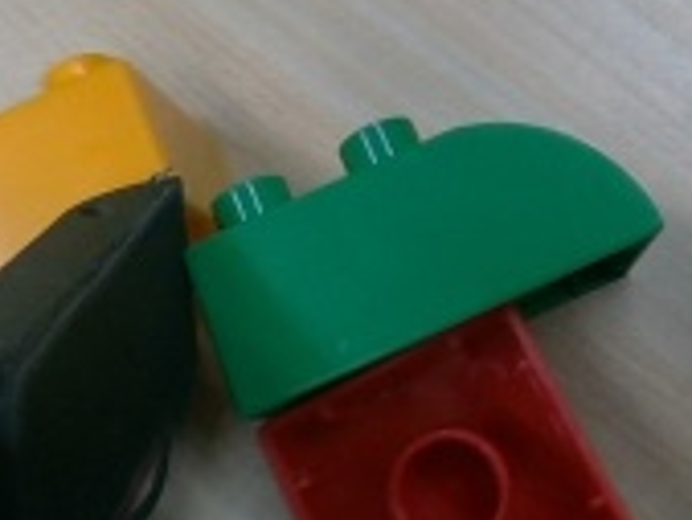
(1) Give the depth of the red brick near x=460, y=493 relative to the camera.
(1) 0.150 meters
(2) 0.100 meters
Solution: (2) 0.100 meters
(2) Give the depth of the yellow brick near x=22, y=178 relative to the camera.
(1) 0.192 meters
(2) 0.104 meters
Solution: (2) 0.104 meters
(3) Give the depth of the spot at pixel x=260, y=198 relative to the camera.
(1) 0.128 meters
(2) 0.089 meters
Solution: (2) 0.089 meters
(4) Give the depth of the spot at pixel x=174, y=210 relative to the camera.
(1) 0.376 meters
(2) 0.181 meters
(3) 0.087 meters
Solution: (3) 0.087 meters
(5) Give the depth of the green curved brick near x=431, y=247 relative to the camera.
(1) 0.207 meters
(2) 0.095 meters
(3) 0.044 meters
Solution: (2) 0.095 meters
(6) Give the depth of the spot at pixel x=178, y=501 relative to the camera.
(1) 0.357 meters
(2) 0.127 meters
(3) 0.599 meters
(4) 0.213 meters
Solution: (2) 0.127 meters
